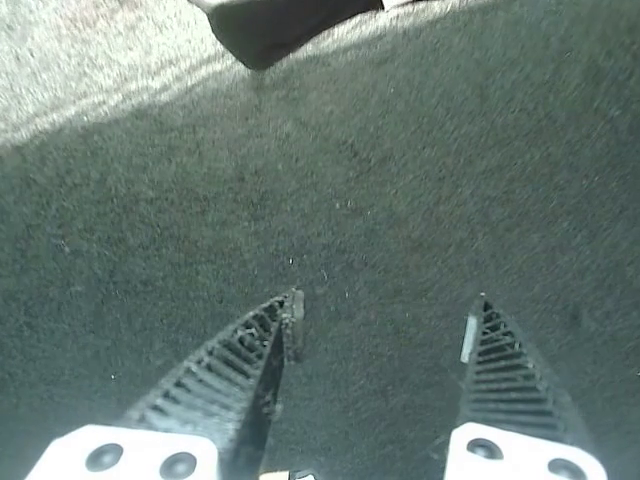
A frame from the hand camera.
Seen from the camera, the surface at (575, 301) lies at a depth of 242 millimetres.
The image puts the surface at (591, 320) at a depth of 243 millimetres.
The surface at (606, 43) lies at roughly 225 millimetres from the camera.
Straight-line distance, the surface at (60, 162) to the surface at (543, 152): 244 millimetres.
